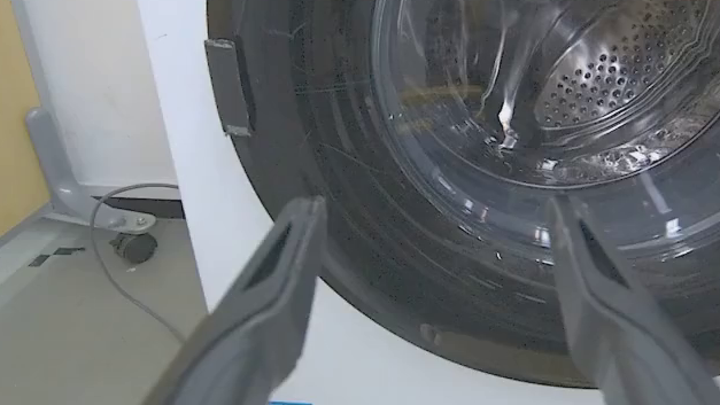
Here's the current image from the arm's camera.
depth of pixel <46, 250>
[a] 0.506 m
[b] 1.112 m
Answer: [b]
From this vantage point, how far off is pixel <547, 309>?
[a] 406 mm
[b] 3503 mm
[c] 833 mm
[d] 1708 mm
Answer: [a]
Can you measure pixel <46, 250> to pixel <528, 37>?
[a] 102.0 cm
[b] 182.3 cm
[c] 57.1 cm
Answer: [a]
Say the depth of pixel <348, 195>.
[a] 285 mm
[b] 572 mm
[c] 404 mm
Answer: [c]
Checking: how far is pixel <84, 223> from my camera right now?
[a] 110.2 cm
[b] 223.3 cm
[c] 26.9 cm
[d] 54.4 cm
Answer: [a]
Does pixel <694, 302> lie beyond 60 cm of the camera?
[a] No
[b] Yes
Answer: [a]
